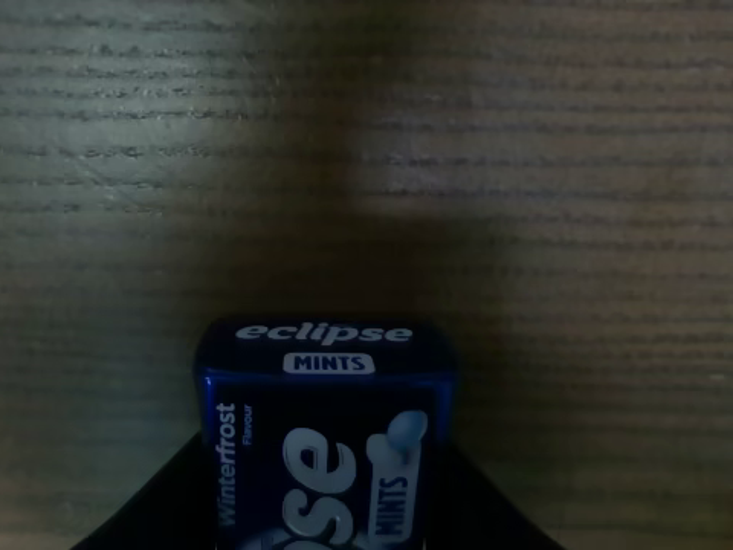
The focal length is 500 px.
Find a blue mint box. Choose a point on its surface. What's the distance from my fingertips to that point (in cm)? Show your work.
Where the fingertips would meet: pixel (331, 433), depth ≈ 9.9 cm
Blue mint box: pixel (324, 390), depth ≈ 6.5 cm
Forward = object depth - fingertip depth = 6.5 - 9.9 = -3.4 cm
Right of the fingertips ≈ -0.1 cm
Down from the fingertips ≈ -1.6 cm
Total distance = √(forward² + right² + down²) = √((-3.4)² + (-0.1)² + (-1.6)²) = 3.8 cm
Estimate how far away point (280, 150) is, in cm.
8.1
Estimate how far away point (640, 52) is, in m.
0.079
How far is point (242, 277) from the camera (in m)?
0.087
